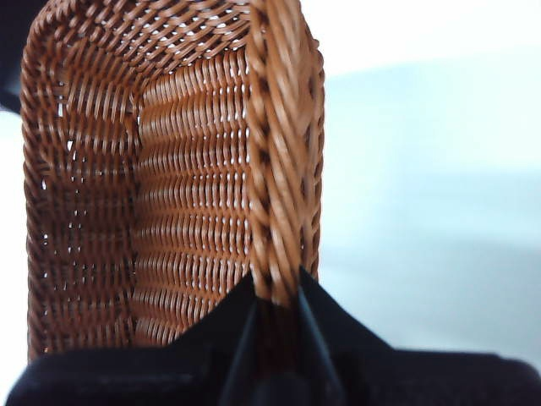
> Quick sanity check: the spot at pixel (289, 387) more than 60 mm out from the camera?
Yes.
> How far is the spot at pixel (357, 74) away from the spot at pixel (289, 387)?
31.4 cm.
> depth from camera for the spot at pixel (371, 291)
27.9 cm.
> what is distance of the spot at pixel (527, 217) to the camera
24.7 cm.
